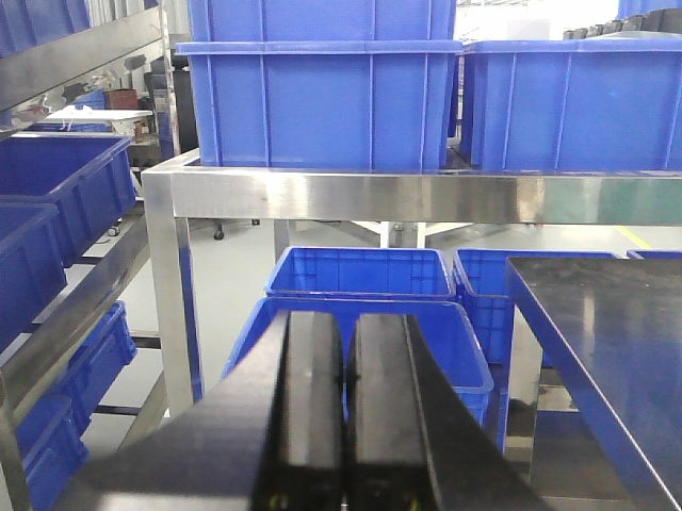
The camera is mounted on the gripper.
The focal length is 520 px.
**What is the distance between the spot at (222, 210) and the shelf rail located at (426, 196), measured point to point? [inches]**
10.0 inches.

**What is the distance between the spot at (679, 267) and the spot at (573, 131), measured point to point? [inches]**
8.1 inches.

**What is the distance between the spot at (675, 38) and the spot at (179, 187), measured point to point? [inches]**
24.3 inches.

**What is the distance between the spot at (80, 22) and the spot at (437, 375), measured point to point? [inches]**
40.3 inches.

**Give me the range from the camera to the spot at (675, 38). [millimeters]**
621 millimeters.

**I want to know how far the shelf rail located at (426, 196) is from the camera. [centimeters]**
63.6 centimeters.

